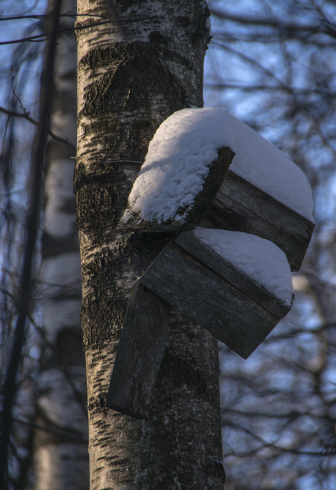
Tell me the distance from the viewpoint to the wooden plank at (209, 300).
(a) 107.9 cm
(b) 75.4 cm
a

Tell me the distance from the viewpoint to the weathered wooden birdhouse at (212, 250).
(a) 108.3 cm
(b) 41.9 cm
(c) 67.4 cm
a

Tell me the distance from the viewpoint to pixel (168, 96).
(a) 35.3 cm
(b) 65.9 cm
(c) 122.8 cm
c

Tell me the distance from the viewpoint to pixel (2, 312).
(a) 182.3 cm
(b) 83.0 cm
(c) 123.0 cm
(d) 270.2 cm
b

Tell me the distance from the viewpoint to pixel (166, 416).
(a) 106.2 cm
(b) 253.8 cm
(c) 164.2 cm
a

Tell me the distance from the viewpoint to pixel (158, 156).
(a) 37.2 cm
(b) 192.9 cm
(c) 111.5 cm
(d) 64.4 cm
c

